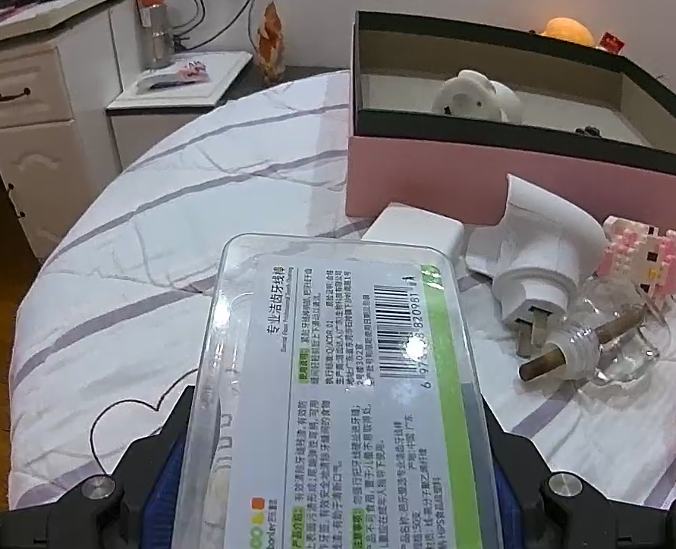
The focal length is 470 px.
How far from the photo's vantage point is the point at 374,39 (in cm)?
38.5

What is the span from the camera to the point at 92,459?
135 millimetres

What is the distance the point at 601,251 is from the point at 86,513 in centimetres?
20.8

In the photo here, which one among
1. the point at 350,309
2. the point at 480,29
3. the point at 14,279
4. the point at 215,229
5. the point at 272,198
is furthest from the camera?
the point at 14,279

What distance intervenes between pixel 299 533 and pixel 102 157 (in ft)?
3.899

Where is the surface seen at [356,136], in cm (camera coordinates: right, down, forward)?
(0.9, -6.6, 21.6)

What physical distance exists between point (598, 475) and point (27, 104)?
116.6 centimetres

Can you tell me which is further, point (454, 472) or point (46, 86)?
point (46, 86)

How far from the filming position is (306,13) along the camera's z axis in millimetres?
1201

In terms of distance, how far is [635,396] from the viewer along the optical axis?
0.541 ft

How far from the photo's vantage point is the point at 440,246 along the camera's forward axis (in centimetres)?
19.7

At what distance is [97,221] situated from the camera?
0.230 metres

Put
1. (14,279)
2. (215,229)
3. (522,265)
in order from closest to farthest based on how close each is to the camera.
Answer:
(522,265), (215,229), (14,279)

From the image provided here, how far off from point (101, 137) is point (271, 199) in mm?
1006

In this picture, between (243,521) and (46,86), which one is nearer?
(243,521)

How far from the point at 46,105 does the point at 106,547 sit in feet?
3.581

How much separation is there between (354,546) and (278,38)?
1240mm

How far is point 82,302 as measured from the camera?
0.187 m

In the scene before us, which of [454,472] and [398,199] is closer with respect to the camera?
[454,472]

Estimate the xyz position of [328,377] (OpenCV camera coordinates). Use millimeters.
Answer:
(-2, 20, 90)

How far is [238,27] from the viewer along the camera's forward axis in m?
1.232

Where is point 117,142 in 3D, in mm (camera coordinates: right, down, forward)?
(-572, -345, 1088)

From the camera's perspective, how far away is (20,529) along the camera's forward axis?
0.200ft
